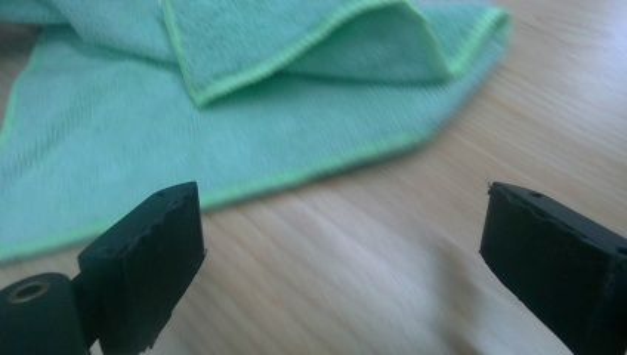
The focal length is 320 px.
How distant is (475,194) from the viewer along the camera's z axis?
0.126 metres

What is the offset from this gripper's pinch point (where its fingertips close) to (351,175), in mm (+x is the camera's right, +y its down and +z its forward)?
(7, -7, 22)

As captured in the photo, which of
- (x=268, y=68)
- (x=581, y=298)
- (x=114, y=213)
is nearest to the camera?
(x=581, y=298)

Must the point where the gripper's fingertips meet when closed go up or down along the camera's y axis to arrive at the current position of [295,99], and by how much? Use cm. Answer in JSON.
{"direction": "up", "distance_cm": 4.3}

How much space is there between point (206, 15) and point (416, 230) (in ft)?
0.437

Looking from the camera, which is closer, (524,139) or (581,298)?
(581,298)

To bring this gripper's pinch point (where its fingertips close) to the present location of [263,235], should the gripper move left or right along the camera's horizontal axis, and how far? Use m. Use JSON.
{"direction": "left", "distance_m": 0.028}

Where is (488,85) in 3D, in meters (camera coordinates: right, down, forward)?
(0.084, -0.044, 0.152)

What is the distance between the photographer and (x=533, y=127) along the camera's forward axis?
139 mm

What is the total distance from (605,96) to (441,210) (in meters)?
0.097

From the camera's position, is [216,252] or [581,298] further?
[216,252]

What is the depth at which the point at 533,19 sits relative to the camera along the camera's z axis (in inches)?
6.75

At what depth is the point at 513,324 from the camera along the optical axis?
4.06 inches

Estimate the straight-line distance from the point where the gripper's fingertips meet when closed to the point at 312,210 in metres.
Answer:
0.020

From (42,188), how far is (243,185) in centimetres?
9.1

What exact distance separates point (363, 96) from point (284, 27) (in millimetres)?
47

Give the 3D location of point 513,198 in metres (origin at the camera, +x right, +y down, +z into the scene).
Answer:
(0.050, 0.005, 0.080)

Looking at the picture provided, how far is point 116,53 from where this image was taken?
176 millimetres

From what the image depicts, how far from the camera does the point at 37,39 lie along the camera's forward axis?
0.644 ft

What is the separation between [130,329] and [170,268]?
0.052 feet

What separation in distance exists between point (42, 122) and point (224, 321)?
0.138 m

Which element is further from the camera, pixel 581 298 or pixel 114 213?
pixel 114 213

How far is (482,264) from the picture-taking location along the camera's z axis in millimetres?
113

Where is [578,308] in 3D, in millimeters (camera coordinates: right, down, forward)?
(54, 26, 64)

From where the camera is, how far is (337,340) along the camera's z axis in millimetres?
105

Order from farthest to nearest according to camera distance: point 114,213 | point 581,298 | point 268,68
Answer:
1. point 268,68
2. point 114,213
3. point 581,298

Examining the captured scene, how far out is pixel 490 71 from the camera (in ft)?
0.512
